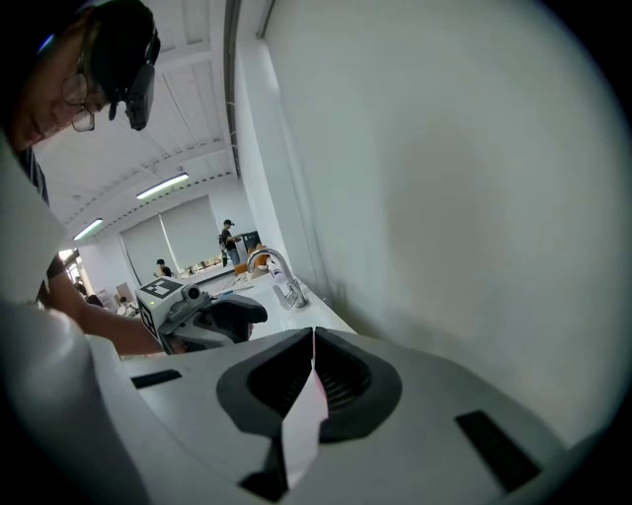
**Please compare the spot at pixel (392, 317) and the spot at pixel (393, 248) and say which is nearer to the camera.**
spot at pixel (393, 248)

**The spot at pixel (189, 154) — depth in cm? Digits only.**
166.8

**The spot at pixel (385, 227) is how far from the camera in cm? Digits only.**
38.2

**What's the z-distance of the spot at pixel (431, 302) from the camera in cm? Digits only.**
31.1

**From where the camera stands, is the spot at pixel (379, 216) or the spot at pixel (243, 306) closer?**
spot at pixel (243, 306)

